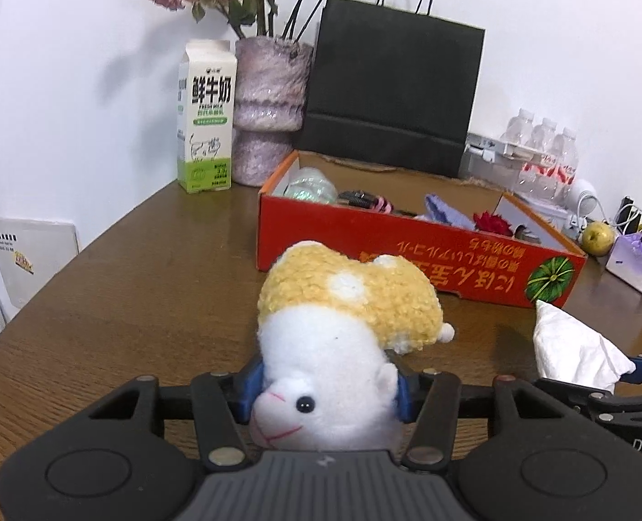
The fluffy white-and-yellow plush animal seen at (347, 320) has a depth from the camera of 13.7 cm.
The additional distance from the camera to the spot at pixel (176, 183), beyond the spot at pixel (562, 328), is 32.1 cm.
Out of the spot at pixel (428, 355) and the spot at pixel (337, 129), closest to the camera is the spot at pixel (428, 355).
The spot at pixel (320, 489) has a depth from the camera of 4.9 cm.
